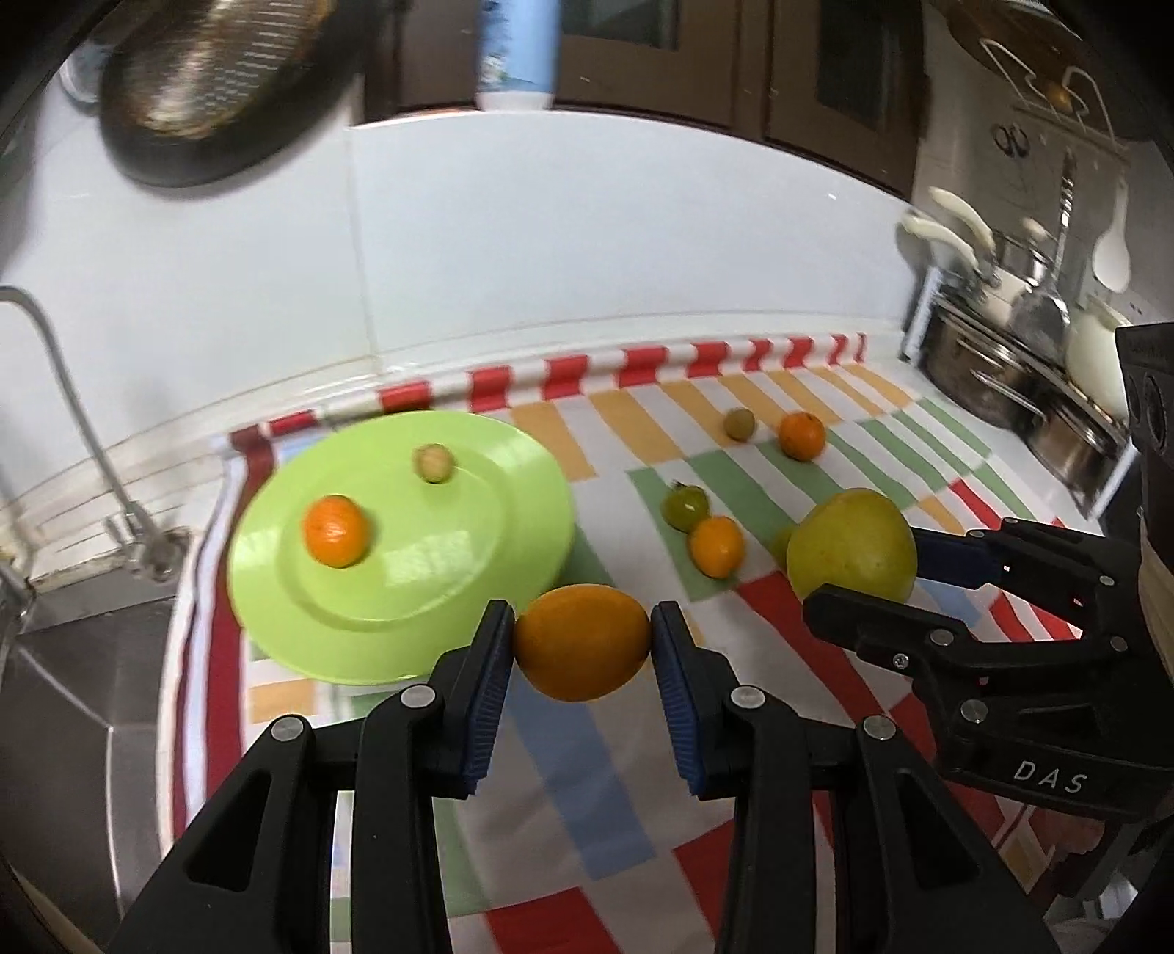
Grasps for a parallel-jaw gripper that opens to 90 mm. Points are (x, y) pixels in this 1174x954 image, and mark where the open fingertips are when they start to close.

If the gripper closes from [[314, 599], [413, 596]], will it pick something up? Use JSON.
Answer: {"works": false, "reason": "misses"}

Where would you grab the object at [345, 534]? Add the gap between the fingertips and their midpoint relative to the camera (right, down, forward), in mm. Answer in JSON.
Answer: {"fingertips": [[300, 554], [387, 549]], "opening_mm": 59, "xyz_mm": [-141, 31, 237]}

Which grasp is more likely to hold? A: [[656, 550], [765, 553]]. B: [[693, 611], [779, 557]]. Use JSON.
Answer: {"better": "A", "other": "slips"}

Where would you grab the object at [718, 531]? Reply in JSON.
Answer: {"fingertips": [[671, 541], [756, 573]]}

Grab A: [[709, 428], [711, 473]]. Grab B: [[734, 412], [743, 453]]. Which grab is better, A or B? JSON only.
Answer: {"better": "B", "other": "misses"}

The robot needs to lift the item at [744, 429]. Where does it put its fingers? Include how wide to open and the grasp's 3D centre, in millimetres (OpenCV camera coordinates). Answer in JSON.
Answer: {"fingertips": [[714, 410], [757, 455]], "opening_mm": 67, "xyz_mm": [126, -55, 353]}

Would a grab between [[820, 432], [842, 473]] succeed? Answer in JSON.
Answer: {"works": false, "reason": "slips"}

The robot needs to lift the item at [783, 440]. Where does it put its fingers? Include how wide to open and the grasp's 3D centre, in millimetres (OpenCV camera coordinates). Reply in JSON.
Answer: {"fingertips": [[775, 428], [822, 464]], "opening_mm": 54, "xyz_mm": [178, -44, 339]}

